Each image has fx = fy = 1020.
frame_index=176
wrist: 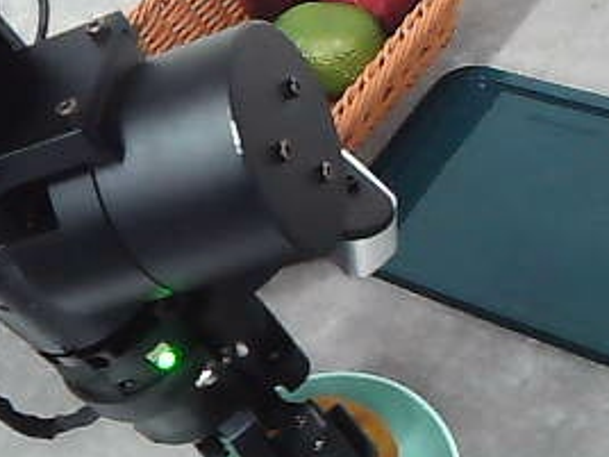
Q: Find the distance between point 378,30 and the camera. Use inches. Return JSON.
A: {"value_in": 24}
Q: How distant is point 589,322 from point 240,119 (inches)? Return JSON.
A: {"value_in": 12}
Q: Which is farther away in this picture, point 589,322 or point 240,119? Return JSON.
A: {"value": "point 589,322"}
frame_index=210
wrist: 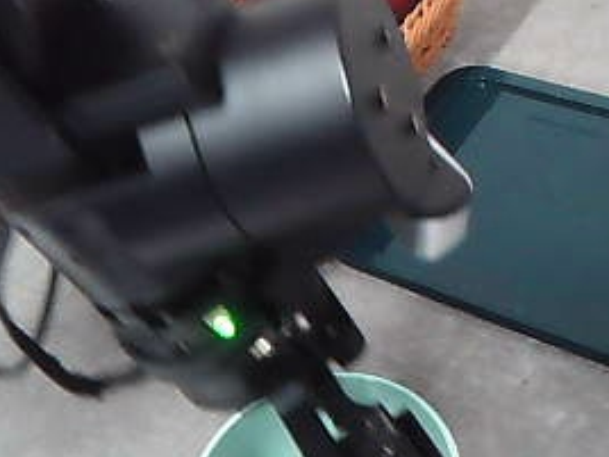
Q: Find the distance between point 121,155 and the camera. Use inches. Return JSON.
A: {"value_in": 11}
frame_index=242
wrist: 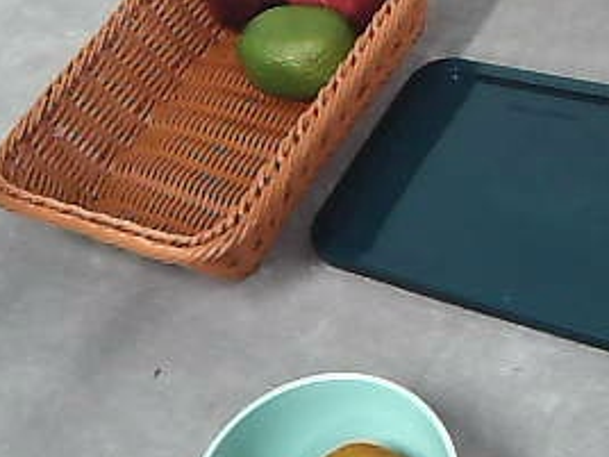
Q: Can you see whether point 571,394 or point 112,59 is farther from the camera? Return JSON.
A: {"value": "point 112,59"}
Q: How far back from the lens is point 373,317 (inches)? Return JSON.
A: {"value_in": 21}
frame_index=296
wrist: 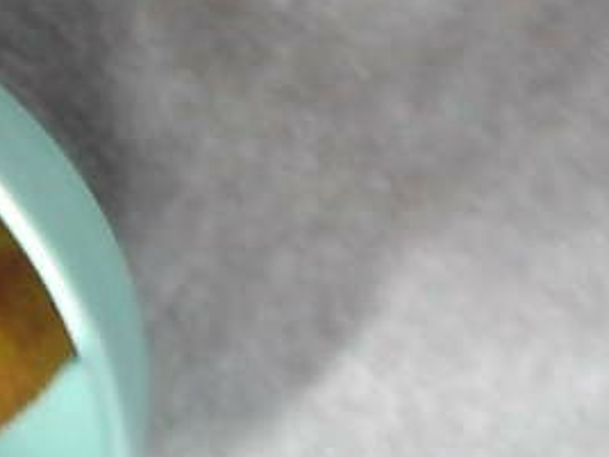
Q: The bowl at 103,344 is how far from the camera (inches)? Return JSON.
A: {"value_in": 5}
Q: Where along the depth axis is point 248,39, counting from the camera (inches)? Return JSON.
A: {"value_in": 7}
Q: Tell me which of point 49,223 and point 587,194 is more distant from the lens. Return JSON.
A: {"value": "point 587,194"}
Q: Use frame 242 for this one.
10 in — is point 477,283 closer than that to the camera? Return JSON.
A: {"value": false}
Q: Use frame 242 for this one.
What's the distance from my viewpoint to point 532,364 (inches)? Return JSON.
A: {"value_in": 19}
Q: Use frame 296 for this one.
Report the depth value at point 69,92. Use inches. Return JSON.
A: {"value_in": 7}
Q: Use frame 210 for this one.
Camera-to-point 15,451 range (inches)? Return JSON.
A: {"value_in": 22}
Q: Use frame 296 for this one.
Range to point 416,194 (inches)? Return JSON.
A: {"value_in": 7}
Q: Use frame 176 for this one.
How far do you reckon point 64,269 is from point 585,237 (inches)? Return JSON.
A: {"value_in": 13}
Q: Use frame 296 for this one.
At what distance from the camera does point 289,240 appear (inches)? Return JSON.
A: {"value_in": 7}
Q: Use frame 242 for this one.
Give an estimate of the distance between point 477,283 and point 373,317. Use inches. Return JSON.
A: {"value_in": 2}
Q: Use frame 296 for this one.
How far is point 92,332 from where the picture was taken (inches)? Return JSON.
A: {"value_in": 5}
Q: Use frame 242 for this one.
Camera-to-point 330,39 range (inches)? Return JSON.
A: {"value_in": 24}
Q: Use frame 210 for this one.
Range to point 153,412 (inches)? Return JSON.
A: {"value_in": 21}
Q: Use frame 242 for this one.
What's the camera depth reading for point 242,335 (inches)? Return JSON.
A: {"value_in": 22}
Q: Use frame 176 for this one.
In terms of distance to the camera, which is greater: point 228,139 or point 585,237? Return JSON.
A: {"value": "point 585,237"}
